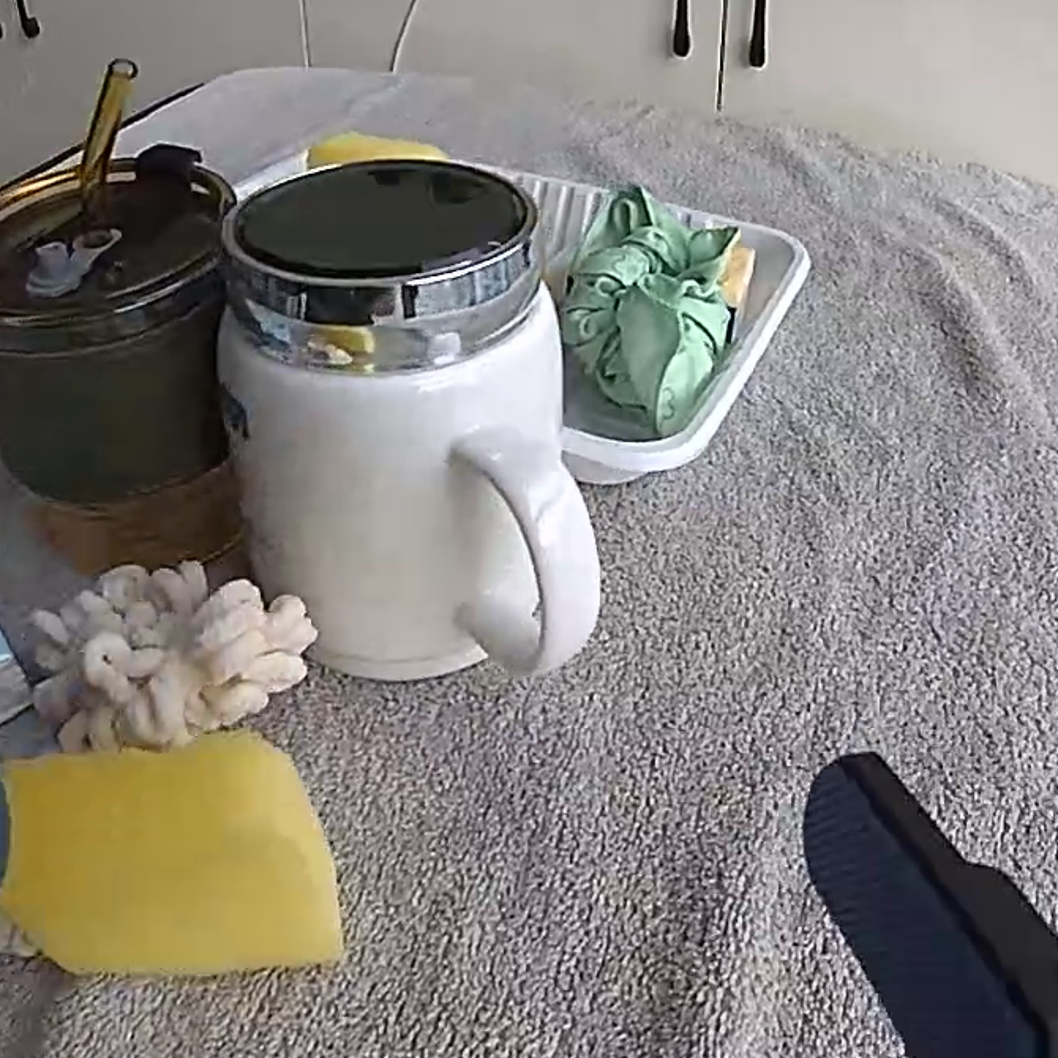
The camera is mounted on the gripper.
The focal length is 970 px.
For the green cloth seen at column 649, row 326 to get to the yellow sponge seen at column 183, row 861, it must be dragged across the image to the left.
Moving the yellow sponge over to the white mug requires a horizontal shift in the frame to the right.
The answer for where the yellow sponge is vertically in the image relative to the green cloth seen at column 649, row 326 is down.
